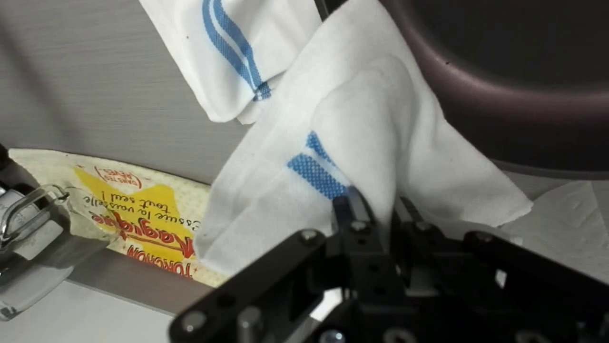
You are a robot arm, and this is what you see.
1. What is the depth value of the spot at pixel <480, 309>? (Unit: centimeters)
8.3
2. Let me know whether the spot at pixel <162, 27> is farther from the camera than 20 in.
No.
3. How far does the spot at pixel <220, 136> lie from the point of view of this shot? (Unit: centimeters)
44.0
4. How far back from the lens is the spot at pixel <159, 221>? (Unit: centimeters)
62.3
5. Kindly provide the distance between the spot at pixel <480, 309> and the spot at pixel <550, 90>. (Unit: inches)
9.9
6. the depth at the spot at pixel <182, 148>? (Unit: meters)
0.487
